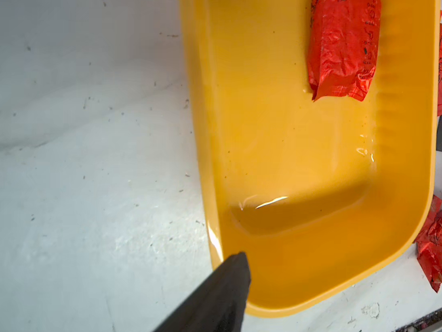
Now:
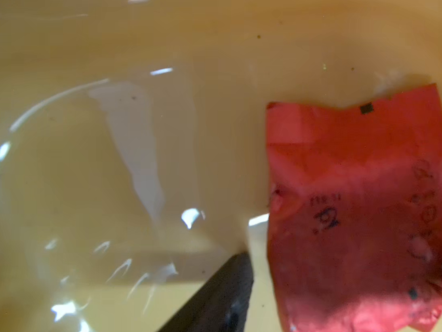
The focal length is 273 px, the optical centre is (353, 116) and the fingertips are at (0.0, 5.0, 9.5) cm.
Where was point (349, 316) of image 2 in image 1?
[343, 49]
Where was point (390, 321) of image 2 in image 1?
[355, 65]
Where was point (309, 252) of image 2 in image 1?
[334, 9]
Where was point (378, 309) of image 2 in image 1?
[353, 51]
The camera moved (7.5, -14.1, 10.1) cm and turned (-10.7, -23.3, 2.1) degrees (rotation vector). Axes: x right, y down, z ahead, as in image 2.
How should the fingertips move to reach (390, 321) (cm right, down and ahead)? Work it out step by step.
Same point in image 1: (355, 65)
Lens distortion: small
Without the rotation = (355, 65) rotated by (10.7, 23.3, -2.1) degrees = (474, -1)
Parallax in y = -1 − 321 = -322 px
Pixels from centre = -1 − 116 = -117 px
Depth = (focal length × move down − pixels from centre × move ahead) ÷ parallax = (273 × (-14.1) − (-117) × 10.1) ÷ (-322) = (-3849.3 − (-1181.7)) ÷ (-322) = -2667.6 ÷ (-322) = 8.3 cm
Right of the camera ≈ 1.1 cm
Down from the camera ≈ 5.8 cm
From the fingertips = (right, down, depth) − fingertips = (1.1, 5.8, 8.3) − (0.0, 5.0, 9.5) = (1.1, 0.8, -1.2) cm
Between the fingers? yes
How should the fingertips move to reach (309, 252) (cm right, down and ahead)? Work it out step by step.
Same point in image 1: (334, 9)
Lens distortion: small, but non-square pixels can throw off triangulation
Depth ≈ 7.9 cm
Right of the camera ≈ -1.3 cm
Down from the camera ≈ 3.7 cm
From the fingertips = (right, down, depth) − fingertips = (-1.3, 3.7, 7.9) − (0.0, 5.0, 9.5) = (-1.3, -1.3, -1.6) cm
Between the fingers? no
